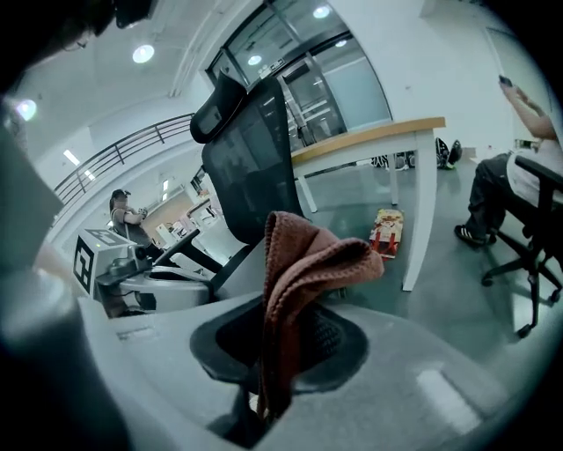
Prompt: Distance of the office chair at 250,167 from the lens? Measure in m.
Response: 0.42 meters

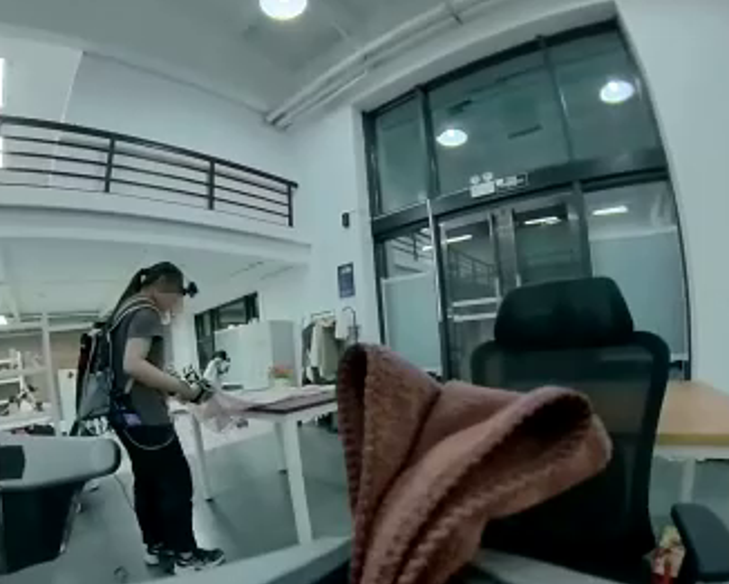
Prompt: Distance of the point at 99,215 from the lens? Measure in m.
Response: 3.02 meters

